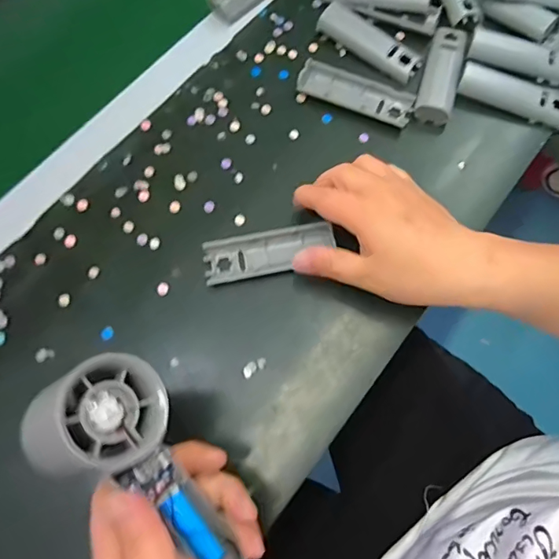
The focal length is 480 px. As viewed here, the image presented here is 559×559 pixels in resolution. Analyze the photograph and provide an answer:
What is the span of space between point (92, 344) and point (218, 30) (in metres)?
0.32

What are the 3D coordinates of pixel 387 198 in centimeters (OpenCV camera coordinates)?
(7.6, -5.7, 32.6)

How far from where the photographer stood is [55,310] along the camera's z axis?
398 millimetres

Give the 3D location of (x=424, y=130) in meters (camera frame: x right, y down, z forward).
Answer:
(0.135, -0.138, 0.422)

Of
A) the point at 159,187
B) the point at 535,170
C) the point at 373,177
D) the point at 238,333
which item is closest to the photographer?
the point at 373,177

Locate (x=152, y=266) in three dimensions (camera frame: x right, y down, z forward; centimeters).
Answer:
(-10.1, -1.1, 40.2)

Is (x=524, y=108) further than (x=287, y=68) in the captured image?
No

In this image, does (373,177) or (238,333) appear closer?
(373,177)

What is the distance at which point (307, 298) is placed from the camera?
1.221 feet

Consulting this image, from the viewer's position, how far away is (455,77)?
41.0 cm

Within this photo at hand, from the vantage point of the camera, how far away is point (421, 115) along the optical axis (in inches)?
16.52

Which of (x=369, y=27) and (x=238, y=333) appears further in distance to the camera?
(x=369, y=27)

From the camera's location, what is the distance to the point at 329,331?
1.196 ft

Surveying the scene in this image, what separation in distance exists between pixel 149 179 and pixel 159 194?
0.71 inches

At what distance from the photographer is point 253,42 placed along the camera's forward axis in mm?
463

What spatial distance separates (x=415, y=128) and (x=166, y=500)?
0.35 meters

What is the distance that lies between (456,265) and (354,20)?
0.28 meters

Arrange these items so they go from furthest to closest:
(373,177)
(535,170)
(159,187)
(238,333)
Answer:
(535,170) → (159,187) → (238,333) → (373,177)

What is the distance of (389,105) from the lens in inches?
16.76

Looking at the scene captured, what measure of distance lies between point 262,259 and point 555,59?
33.4 cm

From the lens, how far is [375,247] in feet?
1.06

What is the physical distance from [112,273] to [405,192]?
0.24 metres

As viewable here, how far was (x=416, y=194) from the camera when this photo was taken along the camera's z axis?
33.4 cm
